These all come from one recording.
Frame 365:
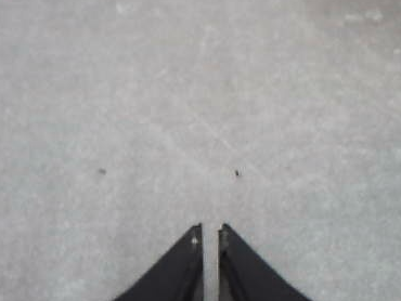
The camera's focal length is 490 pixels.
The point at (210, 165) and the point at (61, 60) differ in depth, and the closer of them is the point at (210, 165).
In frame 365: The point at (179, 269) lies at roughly 0.10 m from the camera.
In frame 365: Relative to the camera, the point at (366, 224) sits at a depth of 0.23 m.
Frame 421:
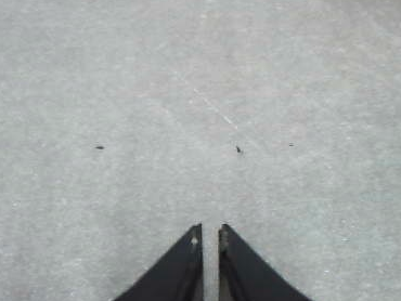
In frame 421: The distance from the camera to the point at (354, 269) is 0.20 m.
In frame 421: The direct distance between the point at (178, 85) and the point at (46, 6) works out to 0.13 m.
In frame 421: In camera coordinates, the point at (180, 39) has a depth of 0.32 m.
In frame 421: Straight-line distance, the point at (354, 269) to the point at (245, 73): 0.14 m.
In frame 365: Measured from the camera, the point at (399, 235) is 0.23 m away.
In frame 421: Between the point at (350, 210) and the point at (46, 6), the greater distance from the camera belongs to the point at (46, 6).
